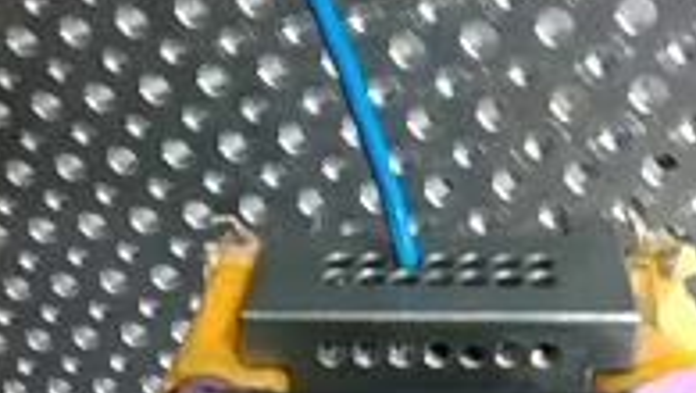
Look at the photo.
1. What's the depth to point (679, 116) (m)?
0.257 metres.
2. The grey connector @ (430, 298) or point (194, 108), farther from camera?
Point (194, 108).
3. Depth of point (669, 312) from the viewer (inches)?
4.8 inches.
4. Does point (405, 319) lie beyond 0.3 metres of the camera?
Nope.
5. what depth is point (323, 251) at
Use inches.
5.0 inches.
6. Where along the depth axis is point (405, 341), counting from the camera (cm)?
11.7 centimetres.
